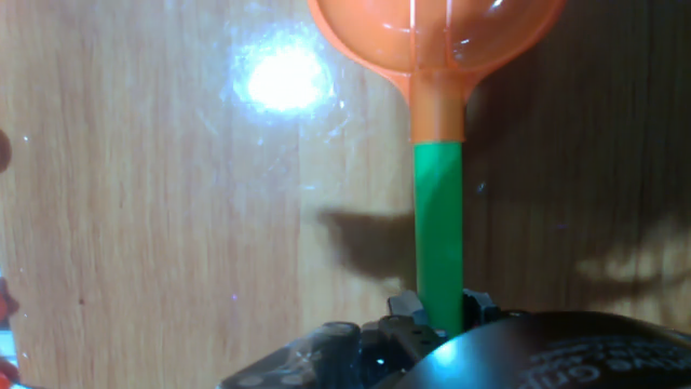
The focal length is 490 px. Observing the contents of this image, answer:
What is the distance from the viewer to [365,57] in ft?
0.56

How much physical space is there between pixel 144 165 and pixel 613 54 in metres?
0.24

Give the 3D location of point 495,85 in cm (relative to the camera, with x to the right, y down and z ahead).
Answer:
(7.1, -5.6, 24.4)

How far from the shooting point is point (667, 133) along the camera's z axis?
249mm

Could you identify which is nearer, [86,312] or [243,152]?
[243,152]

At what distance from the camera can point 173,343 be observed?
0.28m

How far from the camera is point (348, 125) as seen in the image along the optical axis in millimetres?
249

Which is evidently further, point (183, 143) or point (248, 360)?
point (248, 360)

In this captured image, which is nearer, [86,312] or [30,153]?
[30,153]

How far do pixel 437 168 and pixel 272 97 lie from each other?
0.377ft

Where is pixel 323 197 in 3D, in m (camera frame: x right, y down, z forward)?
(-0.016, 0.000, 0.258)

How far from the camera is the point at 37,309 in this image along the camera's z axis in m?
0.28

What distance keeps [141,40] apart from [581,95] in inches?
8.60

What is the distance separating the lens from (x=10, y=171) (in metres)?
0.26

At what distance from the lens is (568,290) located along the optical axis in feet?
0.89

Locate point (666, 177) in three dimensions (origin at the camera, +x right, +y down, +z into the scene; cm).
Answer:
(16.3, -1.0, 25.5)

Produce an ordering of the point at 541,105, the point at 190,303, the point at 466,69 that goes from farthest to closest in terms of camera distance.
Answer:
1. the point at 190,303
2. the point at 541,105
3. the point at 466,69

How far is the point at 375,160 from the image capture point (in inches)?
9.97

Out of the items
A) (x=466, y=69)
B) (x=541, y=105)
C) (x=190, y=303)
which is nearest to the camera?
(x=466, y=69)

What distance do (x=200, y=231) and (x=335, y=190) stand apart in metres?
0.08

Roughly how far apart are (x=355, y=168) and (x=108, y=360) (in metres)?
0.18

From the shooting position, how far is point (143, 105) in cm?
24.7

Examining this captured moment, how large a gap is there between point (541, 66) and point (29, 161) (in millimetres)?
265
